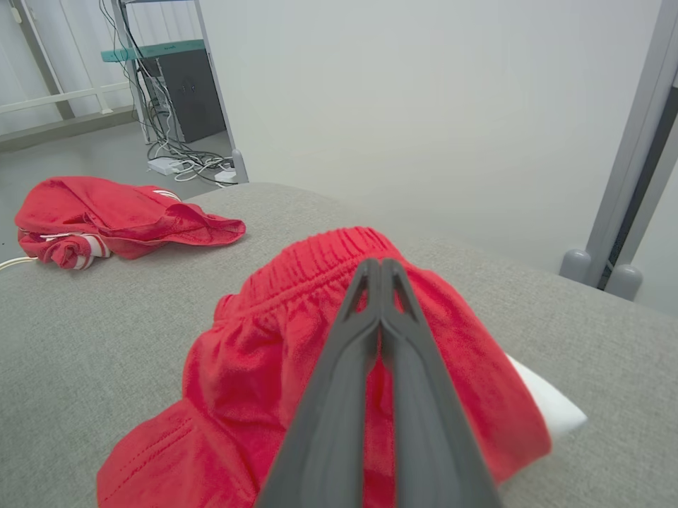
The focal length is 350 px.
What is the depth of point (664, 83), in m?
0.40
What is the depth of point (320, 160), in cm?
83.8
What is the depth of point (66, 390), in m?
0.21
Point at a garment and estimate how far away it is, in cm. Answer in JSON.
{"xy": [88, 217], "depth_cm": 34.7}
